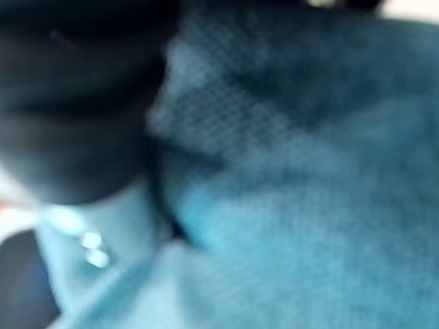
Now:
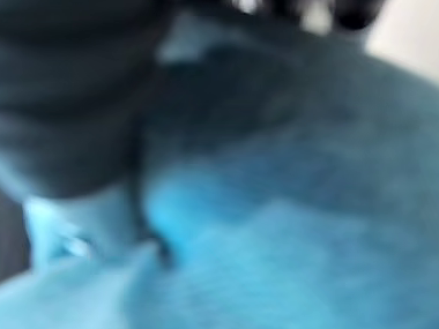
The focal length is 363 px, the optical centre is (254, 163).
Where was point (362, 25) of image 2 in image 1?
on the gripper
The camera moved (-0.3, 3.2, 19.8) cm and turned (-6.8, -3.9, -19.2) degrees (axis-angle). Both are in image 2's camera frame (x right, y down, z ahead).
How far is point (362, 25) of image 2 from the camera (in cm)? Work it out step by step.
Match in image 1: it moves with the camera, so can't triangulate
Depth ~ 9.7 cm
